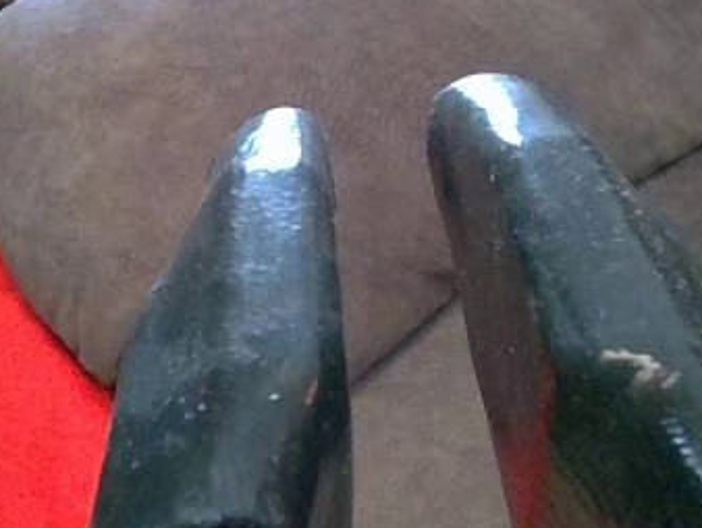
Q1. Tell me how far into the scene pixel (x=420, y=435) sits, measured from the camera. Use inches. Roughly is fine.
A1. Close to 14 inches.

Q2. Tell me how far into the scene pixel (x=17, y=356) sits, measured from the camera. Use inches. Roughly is fine.
A2. Close to 15 inches.

Q3. Tell me how far into the scene pixel (x=682, y=107) sits, measured from the camera. Use inches. Roughly is fine.
A3. Close to 19 inches.

Q4. Tell me how far into the scene pixel (x=607, y=111) sits, measured from the camera. Use inches. Roughly is fine.
A4. Close to 17 inches.

Q5. Tell me how far into the scene pixel (x=71, y=402) sits, measured from the camera. Use inches. Roughly is fine.
A5. Close to 14 inches.

Q6. Tell me how far into the scene pixel (x=688, y=142) sits, measured from the camera. Use inches. Roughly is fine.
A6. Close to 19 inches.

